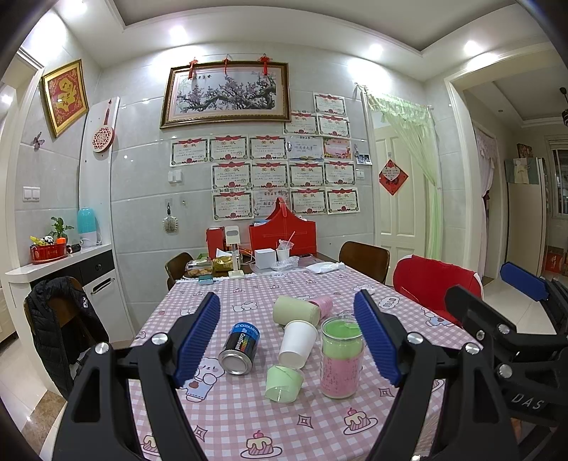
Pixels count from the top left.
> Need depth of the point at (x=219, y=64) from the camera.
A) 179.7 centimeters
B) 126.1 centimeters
B
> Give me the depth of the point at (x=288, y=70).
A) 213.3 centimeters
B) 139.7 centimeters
B
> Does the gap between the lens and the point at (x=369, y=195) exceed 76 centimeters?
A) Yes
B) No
A
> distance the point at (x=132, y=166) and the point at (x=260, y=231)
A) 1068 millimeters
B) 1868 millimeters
A
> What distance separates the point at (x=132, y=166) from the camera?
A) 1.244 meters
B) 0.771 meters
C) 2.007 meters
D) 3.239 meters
A
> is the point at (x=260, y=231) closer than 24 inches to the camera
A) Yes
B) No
B
